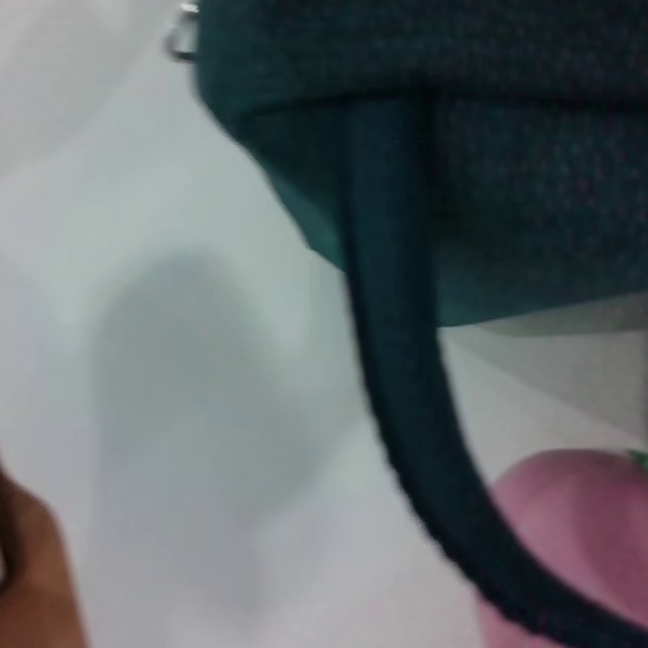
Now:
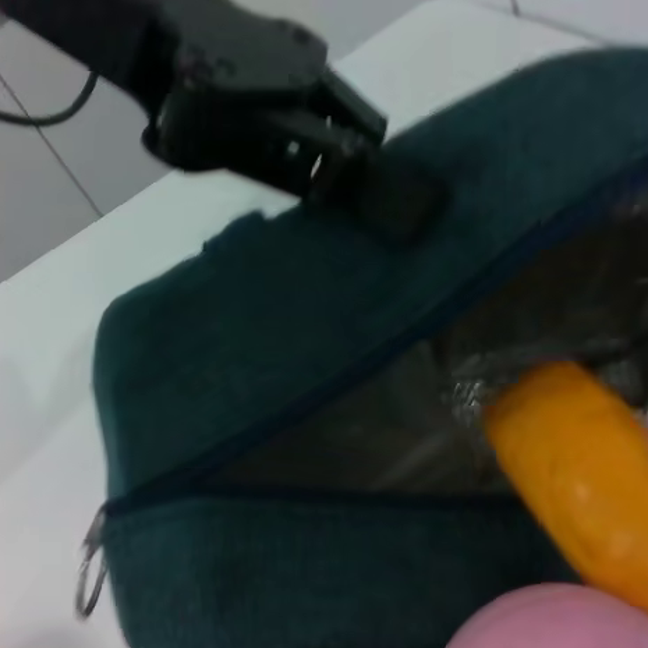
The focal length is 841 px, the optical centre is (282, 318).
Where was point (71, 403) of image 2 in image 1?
[141, 19]
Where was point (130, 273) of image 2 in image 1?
out of view
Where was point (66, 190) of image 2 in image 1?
out of view
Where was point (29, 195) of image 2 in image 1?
out of view
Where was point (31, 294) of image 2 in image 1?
out of view
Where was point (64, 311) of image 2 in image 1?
out of view
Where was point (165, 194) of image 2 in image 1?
out of view
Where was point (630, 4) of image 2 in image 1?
out of view
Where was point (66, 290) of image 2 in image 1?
out of view
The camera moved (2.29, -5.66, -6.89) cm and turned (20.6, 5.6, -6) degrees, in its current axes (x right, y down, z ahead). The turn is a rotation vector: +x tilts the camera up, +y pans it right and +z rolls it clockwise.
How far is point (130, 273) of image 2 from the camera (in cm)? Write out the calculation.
Match in image 1: out of view, so can't triangulate
Estimated depth ≈ 64.3 cm
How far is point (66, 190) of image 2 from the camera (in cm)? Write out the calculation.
Match in image 1: out of view, so can't triangulate
Estimated depth ≈ 140.2 cm
